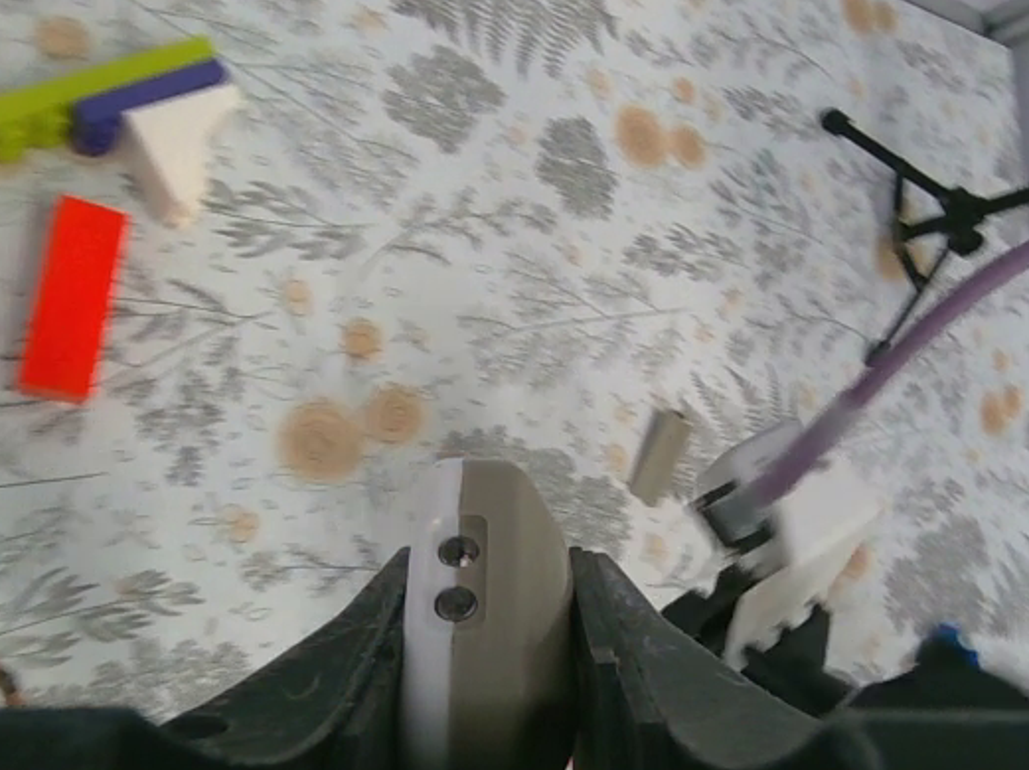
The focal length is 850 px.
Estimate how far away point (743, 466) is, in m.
0.269
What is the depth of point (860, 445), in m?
0.629
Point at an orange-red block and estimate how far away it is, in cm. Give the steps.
Location: (85, 226)
Edge pixels: (51, 397), (94, 204)
Size in the image = √((94 − 51)² + (397 − 204)²) = 198 px
Real size ≈ 7.6 cm
Depth = focal length × real size ÷ size in the image = 850 × 7.6 ÷ 198 = 32.6 cm
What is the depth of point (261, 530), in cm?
37.6
